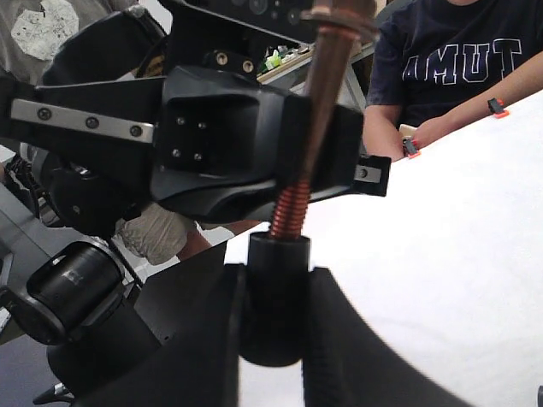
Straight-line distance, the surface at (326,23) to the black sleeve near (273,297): 2.7 in.
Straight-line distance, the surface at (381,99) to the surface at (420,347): 29.8 in.
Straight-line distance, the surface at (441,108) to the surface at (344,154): 36.2 in.
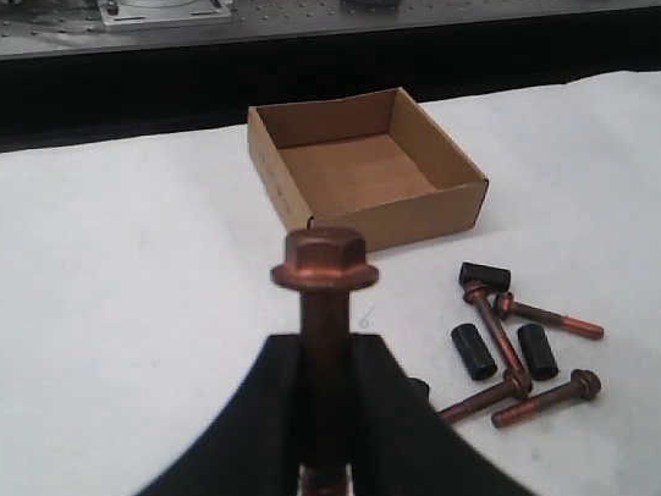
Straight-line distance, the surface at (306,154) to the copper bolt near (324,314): 17.2 in.
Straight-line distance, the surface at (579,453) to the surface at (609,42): 22.4 in.
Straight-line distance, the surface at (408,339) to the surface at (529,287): 4.3 in.
